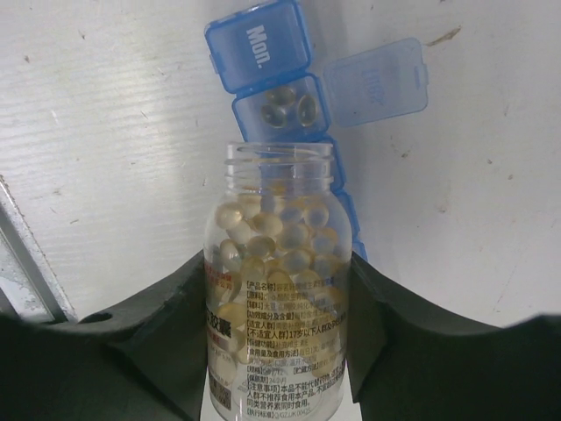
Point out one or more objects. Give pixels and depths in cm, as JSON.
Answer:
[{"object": "blue organiser strip", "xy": [259, 39], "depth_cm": 13.5}, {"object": "open pill bottle", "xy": [277, 263], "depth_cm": 9.9}]

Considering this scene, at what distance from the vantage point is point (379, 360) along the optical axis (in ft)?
0.278

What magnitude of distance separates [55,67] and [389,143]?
0.544ft

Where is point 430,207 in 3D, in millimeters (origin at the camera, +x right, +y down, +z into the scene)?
(85, -3, 194)

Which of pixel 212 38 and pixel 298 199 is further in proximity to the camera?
pixel 212 38

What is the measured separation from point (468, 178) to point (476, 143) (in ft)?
0.064

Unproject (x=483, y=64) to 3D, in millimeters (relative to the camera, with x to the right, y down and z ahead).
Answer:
(97, -71, 162)

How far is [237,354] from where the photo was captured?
0.339 feet

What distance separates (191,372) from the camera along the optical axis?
0.331ft

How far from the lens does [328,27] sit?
154mm

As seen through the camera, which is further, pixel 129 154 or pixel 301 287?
pixel 129 154

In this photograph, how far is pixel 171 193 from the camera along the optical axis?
18.6 centimetres

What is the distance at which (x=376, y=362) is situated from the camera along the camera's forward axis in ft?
0.289

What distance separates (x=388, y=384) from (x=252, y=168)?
0.068 meters

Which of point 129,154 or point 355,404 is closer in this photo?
point 129,154

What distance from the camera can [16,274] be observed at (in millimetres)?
209

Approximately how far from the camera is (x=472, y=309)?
226 mm

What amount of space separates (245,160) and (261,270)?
33mm
